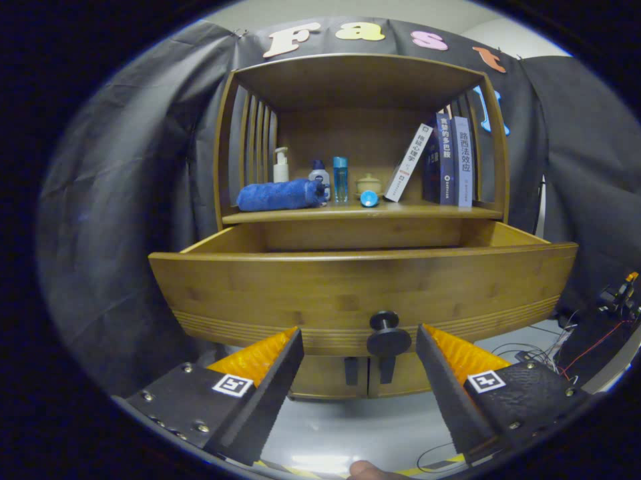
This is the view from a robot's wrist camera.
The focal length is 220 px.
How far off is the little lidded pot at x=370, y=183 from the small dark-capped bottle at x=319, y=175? Approximately 14.6 centimetres
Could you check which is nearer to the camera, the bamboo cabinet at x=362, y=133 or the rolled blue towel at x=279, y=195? The rolled blue towel
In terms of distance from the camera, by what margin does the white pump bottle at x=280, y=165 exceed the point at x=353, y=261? Approximately 40.8 centimetres
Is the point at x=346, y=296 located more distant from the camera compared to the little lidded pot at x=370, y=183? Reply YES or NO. NO
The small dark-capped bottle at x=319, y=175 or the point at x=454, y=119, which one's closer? The point at x=454, y=119
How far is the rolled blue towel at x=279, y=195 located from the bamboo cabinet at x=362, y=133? Approximately 42.4 centimetres
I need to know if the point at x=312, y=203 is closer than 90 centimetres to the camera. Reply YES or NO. YES
